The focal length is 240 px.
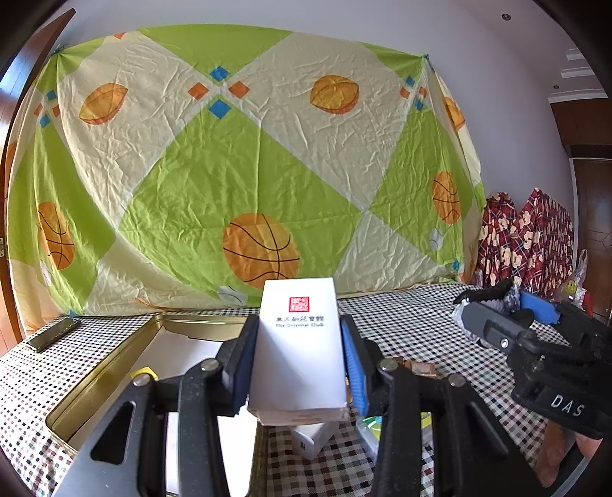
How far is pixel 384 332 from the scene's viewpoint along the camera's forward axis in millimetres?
375

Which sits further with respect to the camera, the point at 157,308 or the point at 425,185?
the point at 425,185

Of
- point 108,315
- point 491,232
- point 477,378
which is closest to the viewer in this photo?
point 477,378

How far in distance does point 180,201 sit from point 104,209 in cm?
18.6

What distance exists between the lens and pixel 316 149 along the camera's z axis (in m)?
0.458

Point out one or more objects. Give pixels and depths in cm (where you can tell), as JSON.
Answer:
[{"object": "hair clip", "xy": [511, 296]}, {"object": "white adapter", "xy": [310, 440], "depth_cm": 13.9}, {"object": "phone", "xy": [54, 335]}, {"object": "open gold tin", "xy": [115, 367], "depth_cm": 19.9}, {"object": "tall white box", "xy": [302, 337], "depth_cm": 10.3}]

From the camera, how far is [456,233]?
0.589 meters

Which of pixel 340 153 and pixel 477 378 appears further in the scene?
pixel 340 153

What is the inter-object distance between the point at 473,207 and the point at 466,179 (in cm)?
10.6

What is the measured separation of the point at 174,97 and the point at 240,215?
30.8 centimetres

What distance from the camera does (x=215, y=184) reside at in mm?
412

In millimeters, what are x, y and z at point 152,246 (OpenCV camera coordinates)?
(-295, -29, 404)

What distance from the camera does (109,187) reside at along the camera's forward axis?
0.345 meters

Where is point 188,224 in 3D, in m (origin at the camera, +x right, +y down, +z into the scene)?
(-0.213, -0.070, 0.411)

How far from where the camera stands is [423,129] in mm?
528

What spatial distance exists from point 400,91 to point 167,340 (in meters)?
0.817

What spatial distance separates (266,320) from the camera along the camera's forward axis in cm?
11.1

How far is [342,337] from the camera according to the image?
0.341ft
